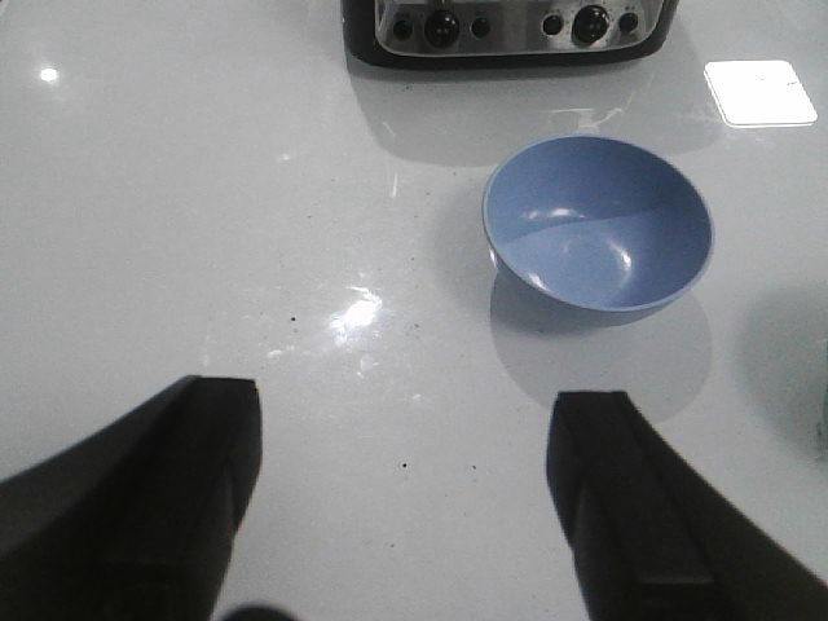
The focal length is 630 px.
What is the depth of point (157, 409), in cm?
9.7
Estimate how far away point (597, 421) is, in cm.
10.0
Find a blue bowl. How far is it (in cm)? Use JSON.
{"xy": [598, 221], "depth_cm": 43.3}
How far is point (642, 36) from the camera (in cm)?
50.1
